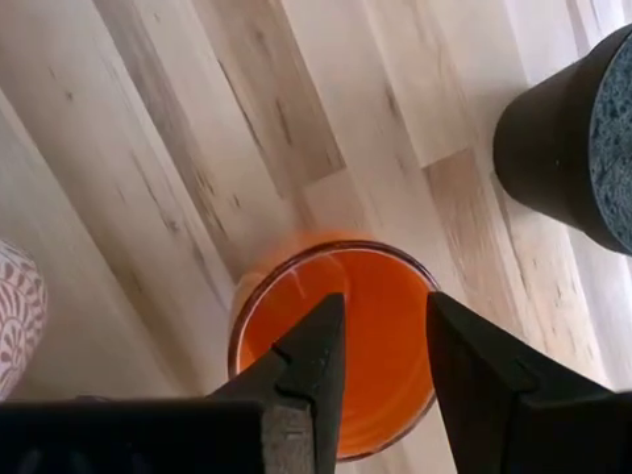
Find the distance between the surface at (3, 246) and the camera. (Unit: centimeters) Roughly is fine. 17 centimeters
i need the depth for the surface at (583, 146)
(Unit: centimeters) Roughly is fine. 18 centimeters
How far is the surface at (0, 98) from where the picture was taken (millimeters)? 184 millimeters
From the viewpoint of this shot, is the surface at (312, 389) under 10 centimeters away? yes
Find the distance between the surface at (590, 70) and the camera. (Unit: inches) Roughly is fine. 7 inches
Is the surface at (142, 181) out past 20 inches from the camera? no
